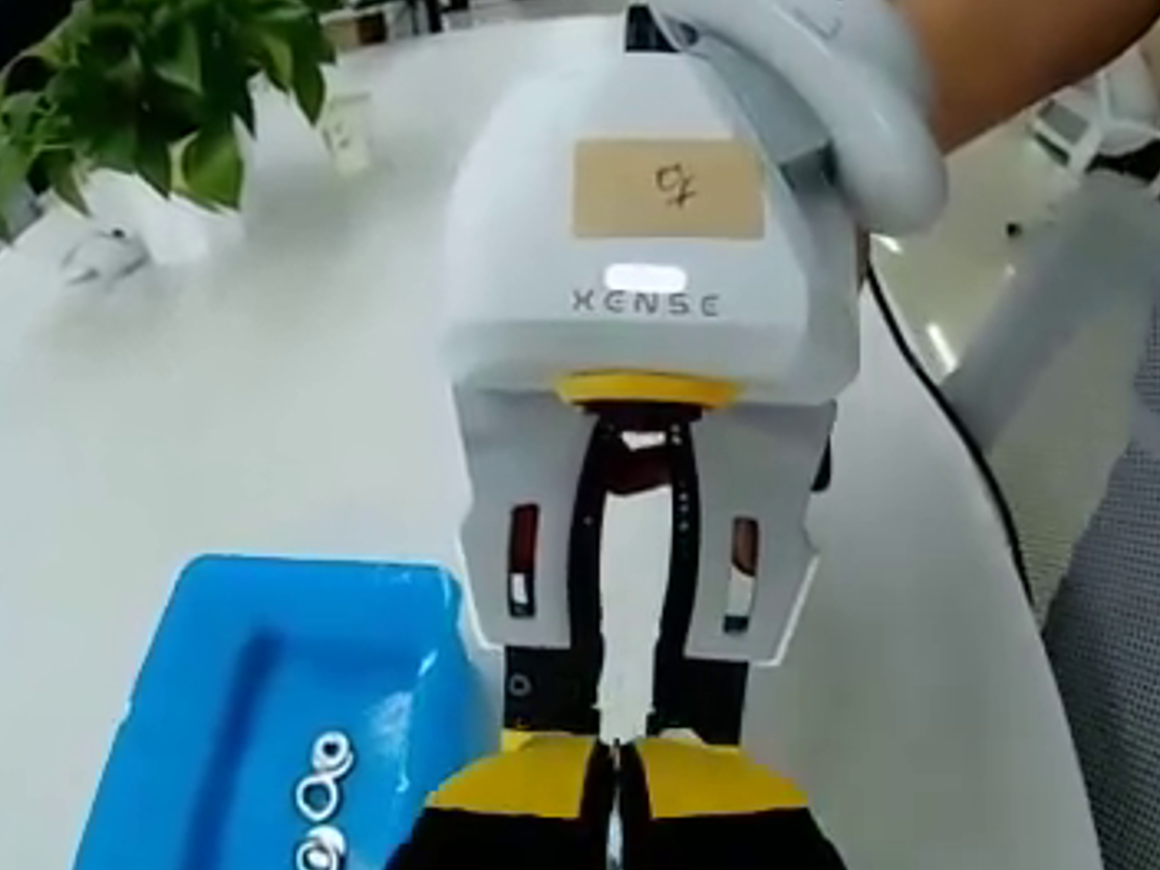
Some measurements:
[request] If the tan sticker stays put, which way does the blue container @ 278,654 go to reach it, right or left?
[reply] right
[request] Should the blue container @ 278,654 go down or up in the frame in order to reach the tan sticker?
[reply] up
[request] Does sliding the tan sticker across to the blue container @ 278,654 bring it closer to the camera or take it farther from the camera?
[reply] farther
